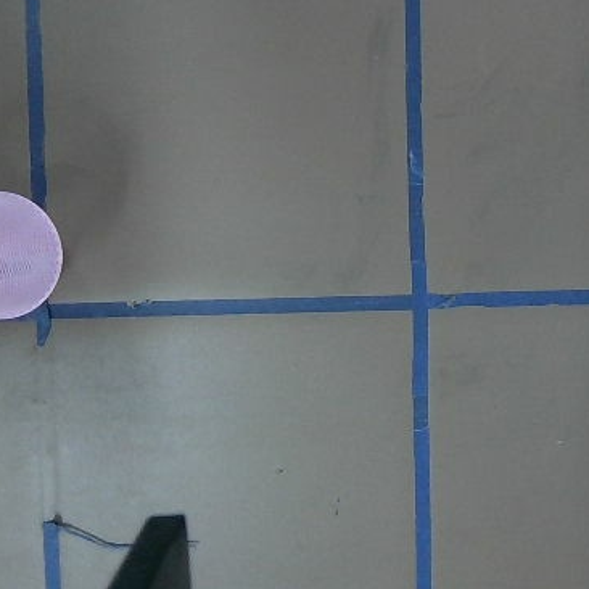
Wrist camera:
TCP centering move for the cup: left by 20 centimetres, then up by 2 centimetres
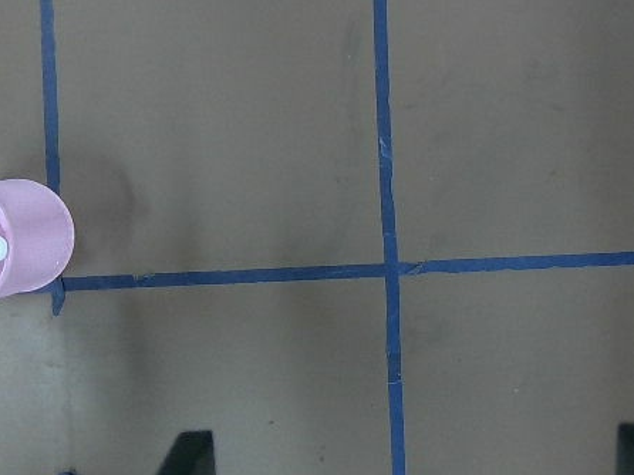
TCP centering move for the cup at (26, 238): left by 22 centimetres, then up by 1 centimetre
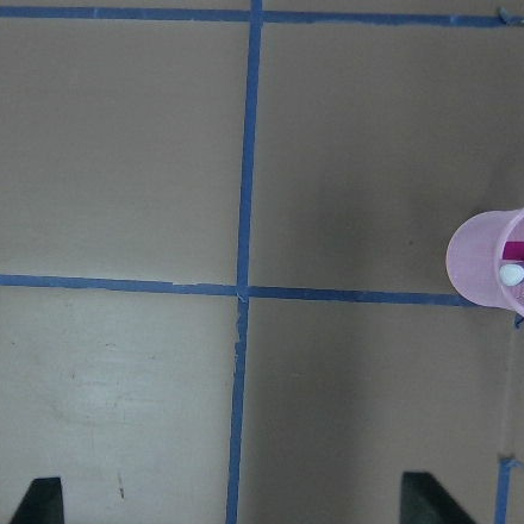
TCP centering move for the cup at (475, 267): right by 21 centimetres, then up by 4 centimetres
